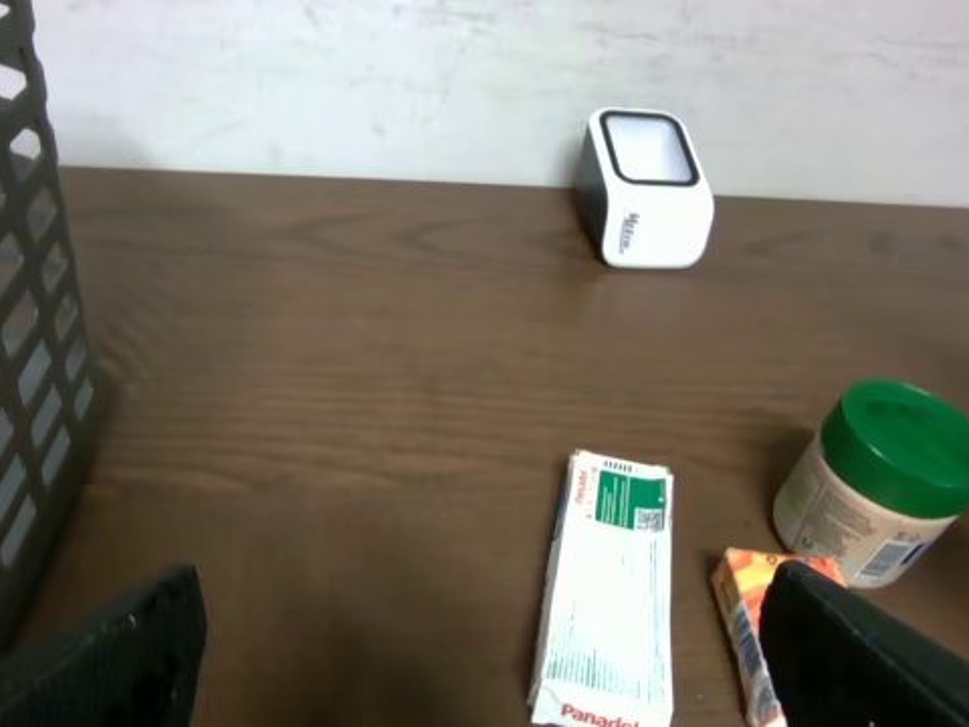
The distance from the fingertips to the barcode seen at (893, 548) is 27 cm.
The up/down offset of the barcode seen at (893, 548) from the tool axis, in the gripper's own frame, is 13 cm down.
